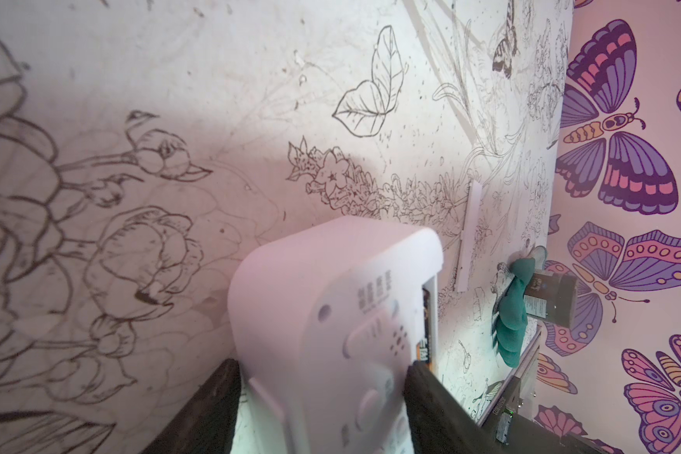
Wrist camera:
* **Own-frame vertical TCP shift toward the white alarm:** up
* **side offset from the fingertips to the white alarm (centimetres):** right: 0.2
